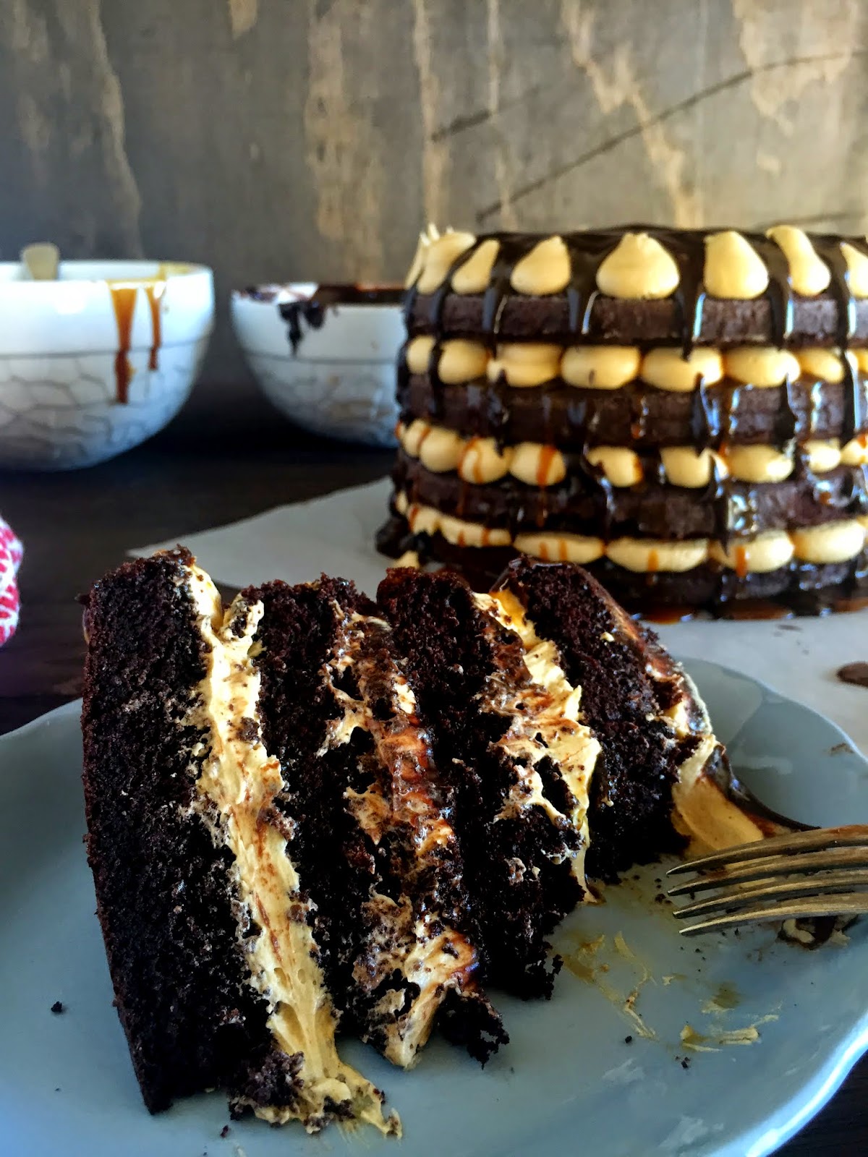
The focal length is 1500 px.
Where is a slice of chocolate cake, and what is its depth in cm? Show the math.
Position in the image: (366, 809)
Opposite edges: (100, 913), (690, 688)
Span in pixels = sqrt((690 - 100)^2 + (913 - 688)^2) = 631 px
Real span: about 10.5 cm
Distance from the camera = focal length * real span / span in pixels = 1500 * 10.5 / 631 = 25.0 cm
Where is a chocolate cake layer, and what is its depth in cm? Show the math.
Position in the image: (161, 847)
Opposite edges: (119, 570), (198, 1087)
Span in pixels = sqrt((198 - 119)^2 + (1087 - 570)^2) = 523 px
Real span: about 8.5 cm
Distance from the camera = focal length * real span / span in pixels = 1500 * 8.5 / 523 = 24.4 cm
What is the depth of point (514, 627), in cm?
27.2
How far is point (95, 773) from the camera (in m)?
0.25
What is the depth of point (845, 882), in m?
0.24
